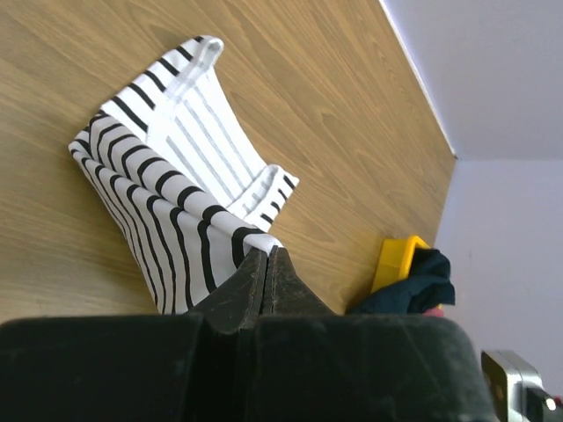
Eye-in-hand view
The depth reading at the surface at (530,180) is eight hundred twelve millimetres.
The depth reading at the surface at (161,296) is two hundred twenty-eight millimetres.
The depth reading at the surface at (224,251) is one hundred fifty-six millimetres.
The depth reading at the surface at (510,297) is seven hundred fifty-four millimetres.
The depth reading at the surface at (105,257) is two hundred seventy-nine millimetres.
